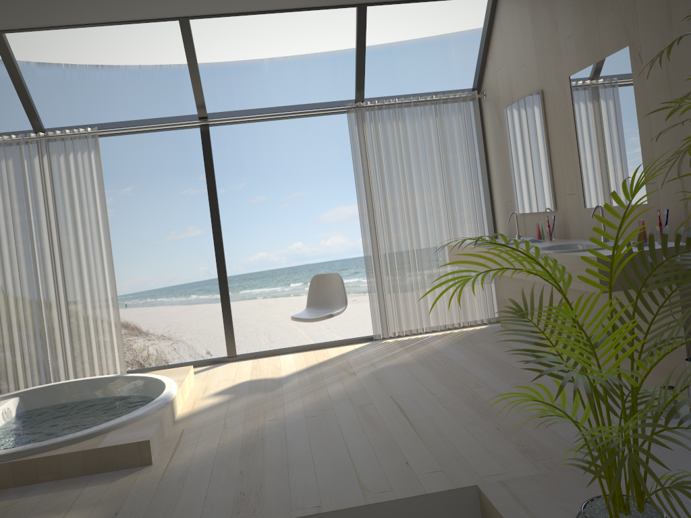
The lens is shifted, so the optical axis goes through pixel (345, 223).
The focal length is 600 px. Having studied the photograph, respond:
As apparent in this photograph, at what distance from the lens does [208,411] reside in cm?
374

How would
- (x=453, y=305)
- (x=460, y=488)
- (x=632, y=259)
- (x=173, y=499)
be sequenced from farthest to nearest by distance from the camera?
(x=453, y=305)
(x=173, y=499)
(x=460, y=488)
(x=632, y=259)

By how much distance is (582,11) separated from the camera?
3642 mm

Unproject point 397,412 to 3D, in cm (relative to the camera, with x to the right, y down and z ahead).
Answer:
(29, 105, 330)

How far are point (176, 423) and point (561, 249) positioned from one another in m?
2.55

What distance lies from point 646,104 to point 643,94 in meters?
0.05

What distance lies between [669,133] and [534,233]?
177 cm

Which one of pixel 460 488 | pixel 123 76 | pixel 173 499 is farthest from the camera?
pixel 123 76

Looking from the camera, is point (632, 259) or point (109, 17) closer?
point (632, 259)

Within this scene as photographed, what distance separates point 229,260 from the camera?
15.2m

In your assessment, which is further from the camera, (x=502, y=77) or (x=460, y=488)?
(x=502, y=77)

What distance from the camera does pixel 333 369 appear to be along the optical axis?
4429mm

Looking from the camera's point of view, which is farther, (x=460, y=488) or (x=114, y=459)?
(x=114, y=459)

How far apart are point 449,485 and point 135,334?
1332 centimetres

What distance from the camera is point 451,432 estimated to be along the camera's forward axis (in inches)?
115

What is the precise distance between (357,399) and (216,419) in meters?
0.86

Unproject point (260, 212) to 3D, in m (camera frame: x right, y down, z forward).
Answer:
(-2.20, -0.28, 15.38)

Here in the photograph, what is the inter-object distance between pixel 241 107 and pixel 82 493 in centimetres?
1341

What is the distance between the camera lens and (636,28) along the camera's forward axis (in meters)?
3.16

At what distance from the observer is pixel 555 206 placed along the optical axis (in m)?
4.26

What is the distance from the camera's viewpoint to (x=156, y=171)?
1478 centimetres

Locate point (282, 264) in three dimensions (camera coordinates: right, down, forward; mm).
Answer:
(-1631, 1075, 15439)

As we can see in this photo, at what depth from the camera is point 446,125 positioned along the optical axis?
210 inches
